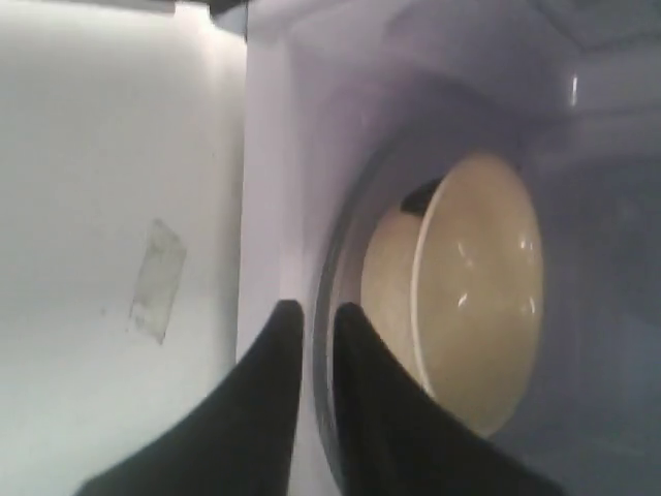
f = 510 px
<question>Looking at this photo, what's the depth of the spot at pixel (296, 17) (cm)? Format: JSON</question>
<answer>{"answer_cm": 22.3}</answer>
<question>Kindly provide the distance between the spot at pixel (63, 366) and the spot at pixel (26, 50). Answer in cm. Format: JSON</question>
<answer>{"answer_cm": 12.2}</answer>
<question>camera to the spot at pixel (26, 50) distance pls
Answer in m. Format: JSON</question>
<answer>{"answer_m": 0.192}</answer>
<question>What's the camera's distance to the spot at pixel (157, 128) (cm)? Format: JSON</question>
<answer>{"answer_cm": 23.1}</answer>
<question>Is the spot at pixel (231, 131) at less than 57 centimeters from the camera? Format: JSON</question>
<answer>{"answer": true}</answer>
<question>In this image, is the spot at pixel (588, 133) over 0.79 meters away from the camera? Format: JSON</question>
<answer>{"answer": false}</answer>
